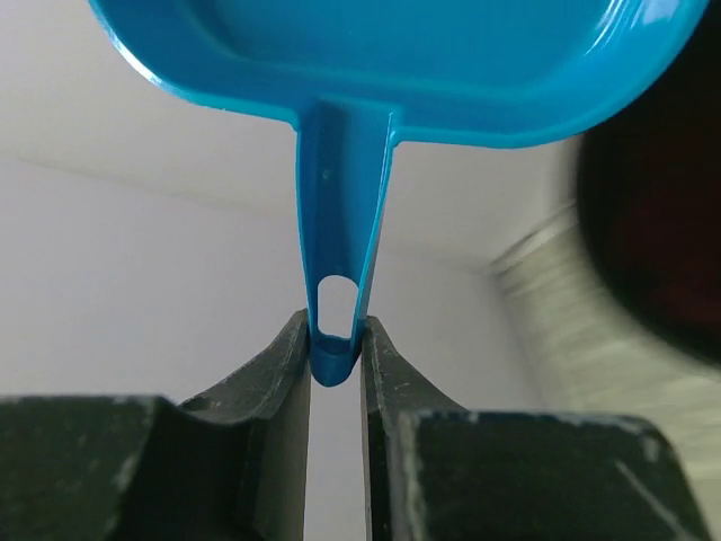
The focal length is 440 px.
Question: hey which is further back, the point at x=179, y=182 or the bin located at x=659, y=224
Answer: The point at x=179, y=182 is further away.

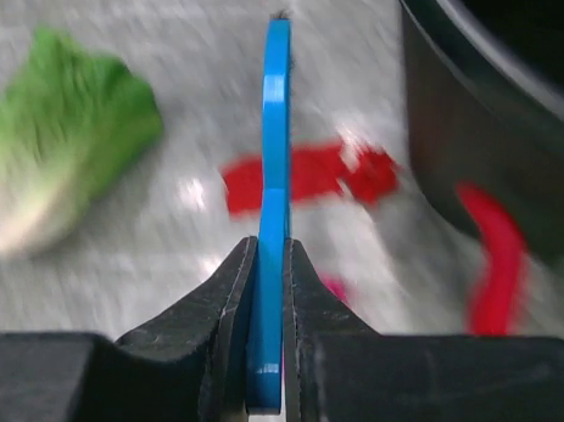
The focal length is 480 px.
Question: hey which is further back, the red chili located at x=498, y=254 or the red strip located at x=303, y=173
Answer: The red strip is further away.

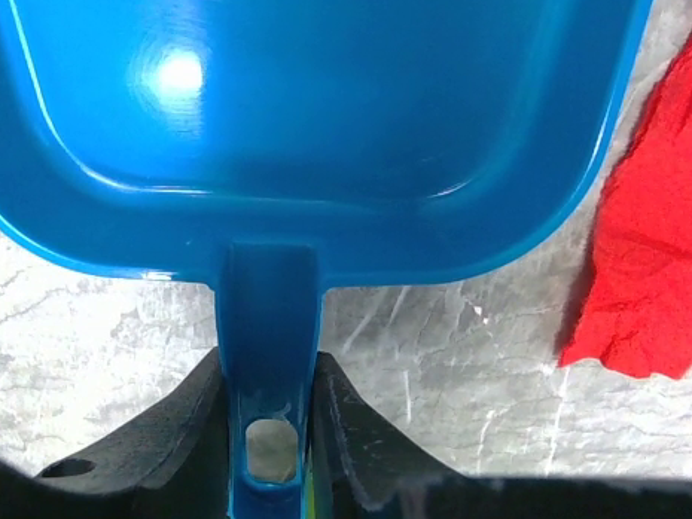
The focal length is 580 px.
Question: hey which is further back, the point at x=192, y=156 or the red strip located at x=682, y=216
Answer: The red strip located at x=682, y=216 is further away.

